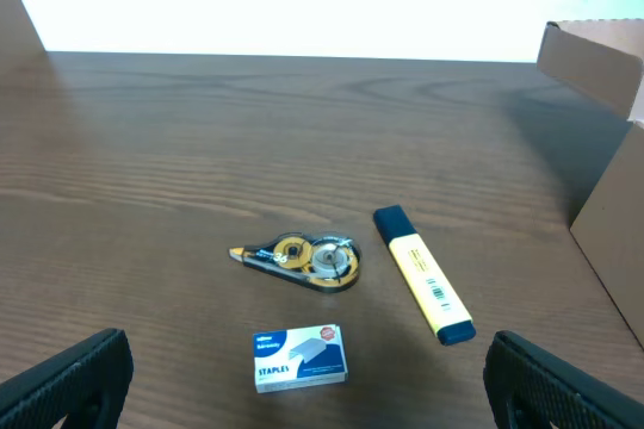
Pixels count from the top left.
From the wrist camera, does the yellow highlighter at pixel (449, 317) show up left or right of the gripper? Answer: To bring the tool in line with the yellow highlighter, nudge it right.
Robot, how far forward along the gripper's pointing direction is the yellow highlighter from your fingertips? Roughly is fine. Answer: The axial distance from the jaws to the yellow highlighter is 5 inches.
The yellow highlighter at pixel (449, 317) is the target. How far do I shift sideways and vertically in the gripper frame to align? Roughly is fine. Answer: In the end effector's frame, pointing the fingers straight at the yellow highlighter at pixel (449, 317) calls for a shift of 4 inches to the right and 4 inches down.
